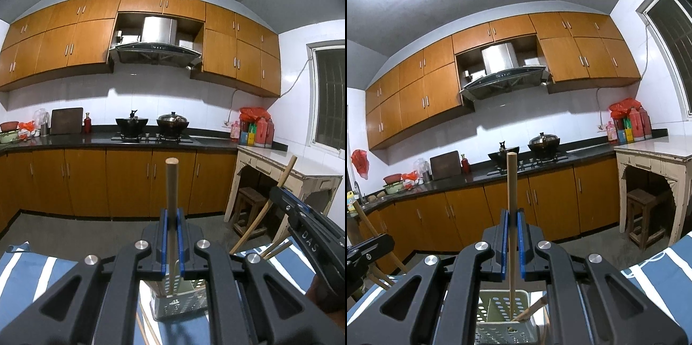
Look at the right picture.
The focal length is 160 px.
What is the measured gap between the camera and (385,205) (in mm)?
1301

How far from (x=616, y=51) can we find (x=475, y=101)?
5.835 feet

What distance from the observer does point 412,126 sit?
1.512 metres

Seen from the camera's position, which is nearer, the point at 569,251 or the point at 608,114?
the point at 569,251

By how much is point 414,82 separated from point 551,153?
172.2 centimetres

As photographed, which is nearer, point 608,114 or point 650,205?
point 650,205

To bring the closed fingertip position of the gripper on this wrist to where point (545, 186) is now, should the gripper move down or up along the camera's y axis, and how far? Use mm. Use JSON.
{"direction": "down", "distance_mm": 77}

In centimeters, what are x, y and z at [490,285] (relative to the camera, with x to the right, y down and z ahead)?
(-21.3, 86.5, 102.3)

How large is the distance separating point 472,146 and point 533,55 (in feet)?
4.419

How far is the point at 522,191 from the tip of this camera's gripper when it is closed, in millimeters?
1195

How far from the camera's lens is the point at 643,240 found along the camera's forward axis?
881mm

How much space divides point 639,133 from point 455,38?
224.8cm

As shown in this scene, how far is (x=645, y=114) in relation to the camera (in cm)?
132.4

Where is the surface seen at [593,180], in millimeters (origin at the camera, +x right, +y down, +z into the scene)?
(623, 70, 1271)

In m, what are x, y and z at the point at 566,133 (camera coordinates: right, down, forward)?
(0.529, -0.433, 1.761)

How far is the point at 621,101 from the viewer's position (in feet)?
5.374

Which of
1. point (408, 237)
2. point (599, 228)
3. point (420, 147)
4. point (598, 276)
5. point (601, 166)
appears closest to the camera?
point (598, 276)

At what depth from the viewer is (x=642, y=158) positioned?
2.631 ft

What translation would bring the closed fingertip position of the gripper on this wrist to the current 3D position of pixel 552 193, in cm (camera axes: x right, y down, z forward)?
(27.6, 13.5, 118.2)

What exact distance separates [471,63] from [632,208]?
2225 mm

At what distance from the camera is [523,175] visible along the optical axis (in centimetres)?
129.7

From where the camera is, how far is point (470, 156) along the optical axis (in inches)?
73.28

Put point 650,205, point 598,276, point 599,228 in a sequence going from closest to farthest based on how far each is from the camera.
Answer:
point 598,276 < point 650,205 < point 599,228

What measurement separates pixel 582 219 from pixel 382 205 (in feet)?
6.563

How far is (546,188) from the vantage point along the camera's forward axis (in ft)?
4.285

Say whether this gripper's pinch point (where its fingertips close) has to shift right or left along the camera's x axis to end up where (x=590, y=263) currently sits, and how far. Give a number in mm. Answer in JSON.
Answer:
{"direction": "right", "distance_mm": 35}
